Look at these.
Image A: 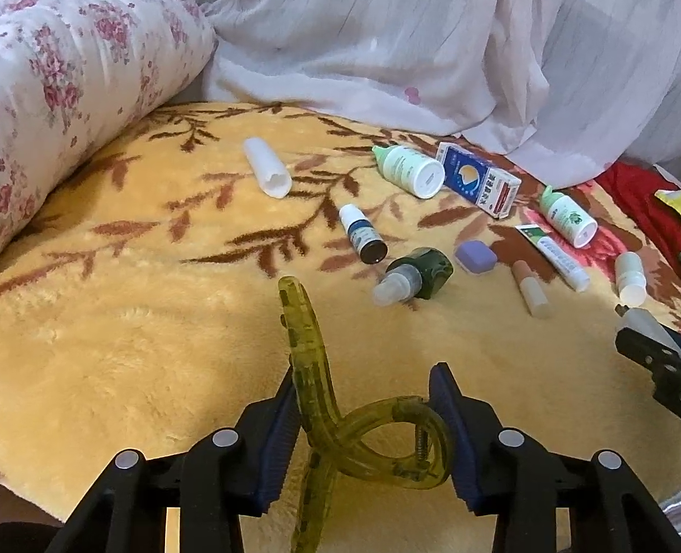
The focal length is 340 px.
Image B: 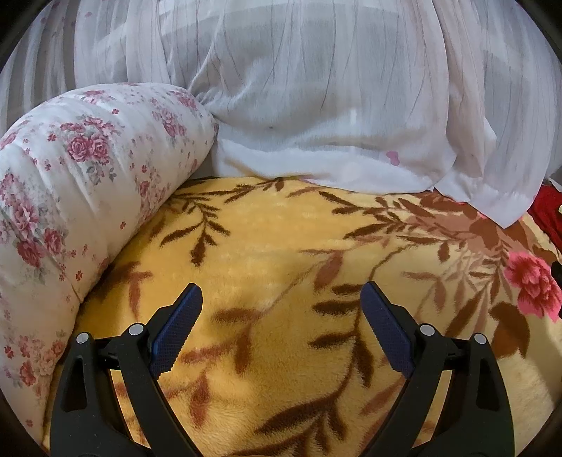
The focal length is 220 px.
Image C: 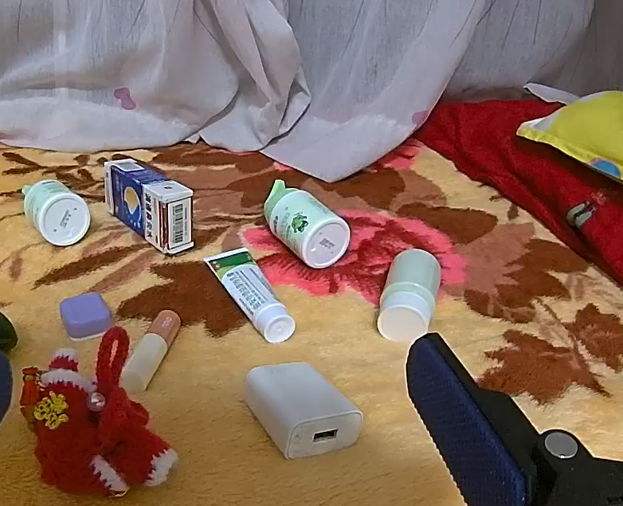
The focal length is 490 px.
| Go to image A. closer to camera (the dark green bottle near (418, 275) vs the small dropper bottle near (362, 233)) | The dark green bottle. |
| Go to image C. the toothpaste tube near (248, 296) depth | 34 cm. |
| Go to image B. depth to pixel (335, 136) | 39 cm. |
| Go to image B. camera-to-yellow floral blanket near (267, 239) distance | 29 cm. |
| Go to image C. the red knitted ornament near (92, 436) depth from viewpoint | 15 cm. |
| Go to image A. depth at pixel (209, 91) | 58 cm. |
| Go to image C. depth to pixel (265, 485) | 19 cm. |
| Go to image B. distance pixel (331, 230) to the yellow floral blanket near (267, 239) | 9 cm. |
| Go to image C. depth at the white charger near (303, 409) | 21 cm. |
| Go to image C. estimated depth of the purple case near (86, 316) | 29 cm. |
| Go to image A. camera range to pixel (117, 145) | 35 cm. |
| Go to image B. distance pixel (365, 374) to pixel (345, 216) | 24 cm. |
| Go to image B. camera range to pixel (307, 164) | 42 cm. |
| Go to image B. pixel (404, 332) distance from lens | 7 cm. |
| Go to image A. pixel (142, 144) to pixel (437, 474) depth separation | 28 cm. |
